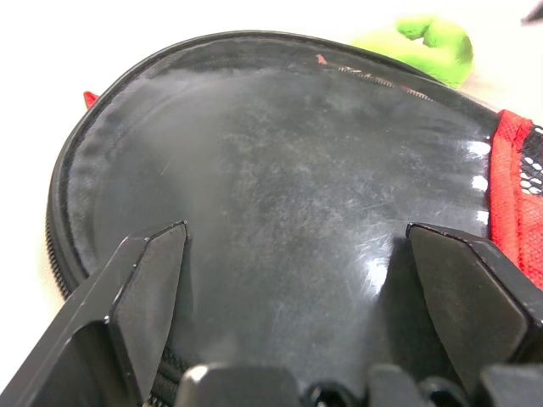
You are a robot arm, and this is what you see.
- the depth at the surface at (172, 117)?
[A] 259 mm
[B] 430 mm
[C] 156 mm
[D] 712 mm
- [C] 156 mm
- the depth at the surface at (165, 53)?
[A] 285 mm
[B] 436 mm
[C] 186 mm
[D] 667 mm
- [C] 186 mm
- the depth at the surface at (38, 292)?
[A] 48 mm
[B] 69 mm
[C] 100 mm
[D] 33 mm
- [C] 100 mm
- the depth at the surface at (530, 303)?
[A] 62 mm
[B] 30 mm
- [A] 62 mm
